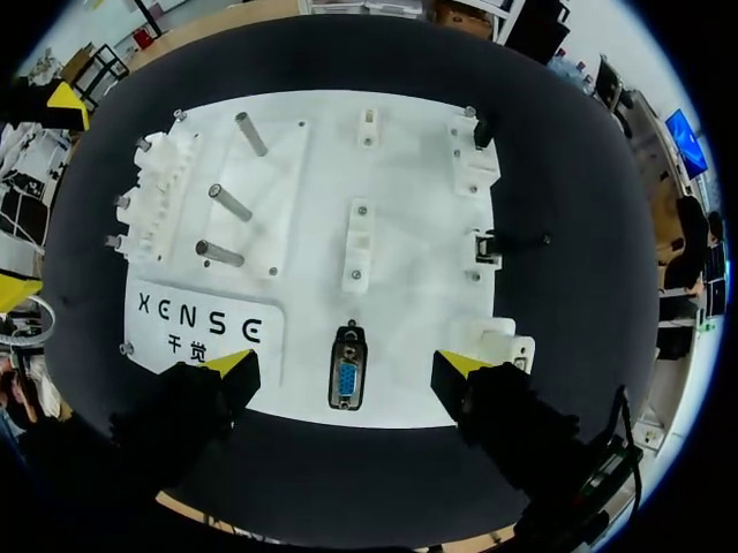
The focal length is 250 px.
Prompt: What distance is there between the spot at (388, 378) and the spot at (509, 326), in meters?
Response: The segment joining the spot at (388, 378) and the spot at (509, 326) has a length of 0.079 m.

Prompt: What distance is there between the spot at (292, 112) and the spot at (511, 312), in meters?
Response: The segment joining the spot at (292, 112) and the spot at (511, 312) has a length of 0.230 m.

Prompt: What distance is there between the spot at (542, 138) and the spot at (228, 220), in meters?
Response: The segment joining the spot at (542, 138) and the spot at (228, 220) has a length of 0.301 m.

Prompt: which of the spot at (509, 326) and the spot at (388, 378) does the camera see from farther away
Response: Given the spot at (509, 326) and the spot at (388, 378), the farther one from the lens is the spot at (388, 378).

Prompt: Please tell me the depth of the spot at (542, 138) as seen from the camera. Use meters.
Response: The distance between the lens and the spot at (542, 138) is 0.170 m.

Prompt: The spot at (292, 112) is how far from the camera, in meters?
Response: The distance between the camera and the spot at (292, 112) comes out to 0.166 m.

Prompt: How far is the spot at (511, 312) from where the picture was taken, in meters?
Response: The spot at (511, 312) sits 0.149 m from the camera.

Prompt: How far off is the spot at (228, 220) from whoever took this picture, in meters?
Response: The depth of the spot at (228, 220) is 0.149 m.

